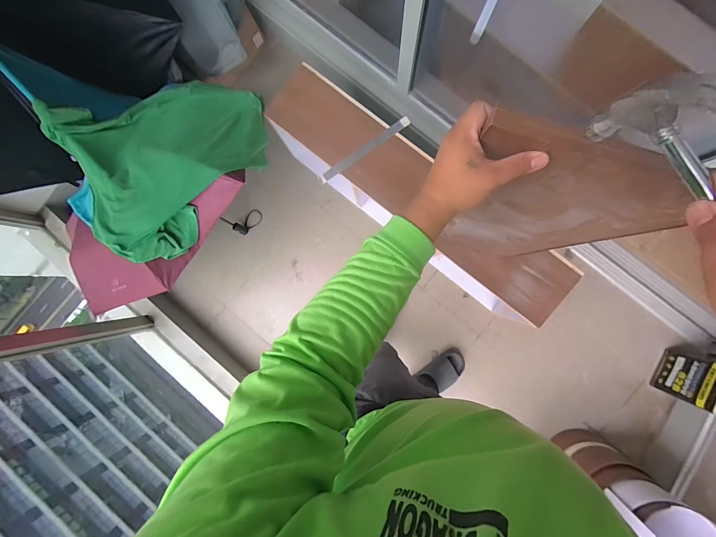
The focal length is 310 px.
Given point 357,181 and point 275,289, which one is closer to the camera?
point 357,181

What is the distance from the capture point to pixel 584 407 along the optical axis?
1182mm

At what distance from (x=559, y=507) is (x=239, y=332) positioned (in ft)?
4.066

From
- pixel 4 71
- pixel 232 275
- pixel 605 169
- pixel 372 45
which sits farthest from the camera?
pixel 232 275

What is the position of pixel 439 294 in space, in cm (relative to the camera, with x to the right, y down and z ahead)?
(33.3, 10.5, 125.6)

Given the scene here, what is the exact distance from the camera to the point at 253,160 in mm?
910

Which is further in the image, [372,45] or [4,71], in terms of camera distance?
[372,45]

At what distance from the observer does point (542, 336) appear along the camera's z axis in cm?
118.4

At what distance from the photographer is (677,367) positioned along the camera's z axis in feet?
3.583

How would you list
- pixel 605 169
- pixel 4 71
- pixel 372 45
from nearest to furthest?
pixel 605 169 < pixel 4 71 < pixel 372 45

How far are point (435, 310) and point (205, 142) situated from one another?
0.984 m

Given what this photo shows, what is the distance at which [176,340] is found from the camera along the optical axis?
122.5cm

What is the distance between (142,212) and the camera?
791mm

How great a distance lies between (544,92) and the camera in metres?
0.847

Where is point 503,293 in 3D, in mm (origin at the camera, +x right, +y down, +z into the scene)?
(426, 72, 907)

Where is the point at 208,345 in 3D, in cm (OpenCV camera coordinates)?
(-60.9, 31.6, 126.0)

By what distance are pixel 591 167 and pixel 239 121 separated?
0.888 m

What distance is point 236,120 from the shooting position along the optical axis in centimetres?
89.7

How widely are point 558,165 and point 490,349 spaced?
103.1 cm

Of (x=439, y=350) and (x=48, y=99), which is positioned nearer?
(x=48, y=99)

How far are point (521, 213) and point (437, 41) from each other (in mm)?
748

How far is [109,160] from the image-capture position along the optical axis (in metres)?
0.783

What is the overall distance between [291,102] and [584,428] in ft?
5.175
